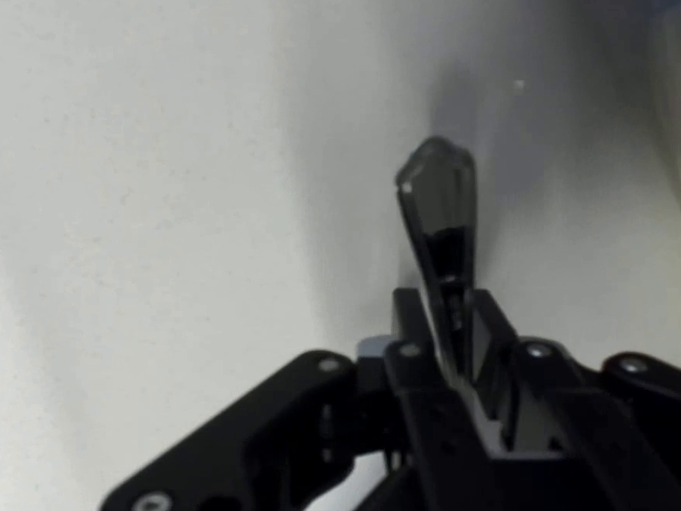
[request] Check if the point at column 472, row 134 is closer to camera than the point at column 619, row 464.
[reply] No.
[request] Check if the point at column 372, row 57 is closer to camera than the point at column 648, row 128.
[reply] Yes.
[request] Estimate the distance between the camera and the point at column 337, row 318. I need it in inches.
[reply] 7.2
[request] Give me the range from the camera to the point at column 278, row 259. I need it in inches.
[reply] 6.8
[request] depth of the point at column 475, row 118
I need it in inches.
[reply] 7.0
